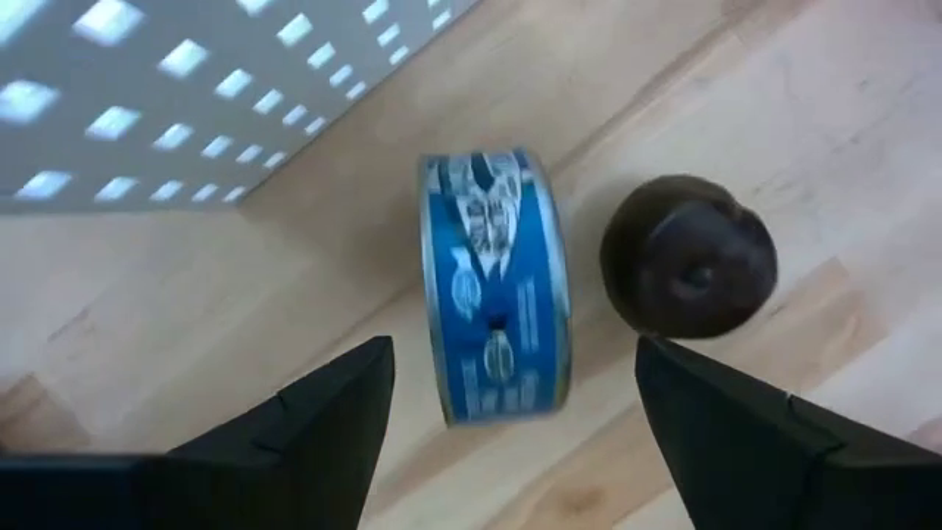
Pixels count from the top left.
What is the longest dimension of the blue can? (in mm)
It's 70 mm long.
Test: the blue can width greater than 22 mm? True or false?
true
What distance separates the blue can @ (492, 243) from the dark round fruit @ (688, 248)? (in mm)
The distance is about 69 mm.
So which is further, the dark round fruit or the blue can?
It's the dark round fruit.
